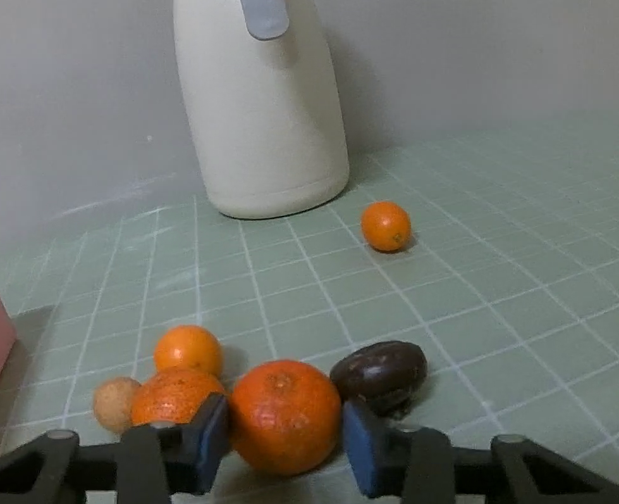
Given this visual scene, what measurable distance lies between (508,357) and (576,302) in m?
0.06

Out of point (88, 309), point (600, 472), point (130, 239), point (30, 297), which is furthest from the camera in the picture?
point (130, 239)

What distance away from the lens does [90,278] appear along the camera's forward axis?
0.34 m

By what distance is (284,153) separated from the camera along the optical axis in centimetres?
35.5

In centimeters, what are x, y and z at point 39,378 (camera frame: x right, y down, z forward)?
(-15.5, 7.0, 23.2)

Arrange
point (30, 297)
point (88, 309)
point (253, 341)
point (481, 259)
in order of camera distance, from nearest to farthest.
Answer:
1. point (253, 341)
2. point (481, 259)
3. point (88, 309)
4. point (30, 297)

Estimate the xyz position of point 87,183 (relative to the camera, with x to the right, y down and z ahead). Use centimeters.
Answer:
(-24.2, -7.9, 47.5)

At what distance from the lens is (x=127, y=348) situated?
0.25m

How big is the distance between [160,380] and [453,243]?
206 mm

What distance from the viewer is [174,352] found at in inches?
7.48

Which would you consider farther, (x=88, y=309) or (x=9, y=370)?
(x=88, y=309)

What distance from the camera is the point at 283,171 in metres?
0.36

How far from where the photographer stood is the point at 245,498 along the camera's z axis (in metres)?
0.15

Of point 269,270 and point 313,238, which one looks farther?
point 313,238

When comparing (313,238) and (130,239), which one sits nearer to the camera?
(313,238)

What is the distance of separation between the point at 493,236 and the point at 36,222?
18.47 inches

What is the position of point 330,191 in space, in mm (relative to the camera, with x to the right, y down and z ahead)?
(18, -50, 388)

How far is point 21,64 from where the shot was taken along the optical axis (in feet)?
1.34

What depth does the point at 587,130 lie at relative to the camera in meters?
0.50

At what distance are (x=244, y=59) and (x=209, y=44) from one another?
3.0 centimetres

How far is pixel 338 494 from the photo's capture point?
14.6 centimetres

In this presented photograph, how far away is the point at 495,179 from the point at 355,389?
29.0 centimetres

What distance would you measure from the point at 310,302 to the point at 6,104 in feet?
1.36
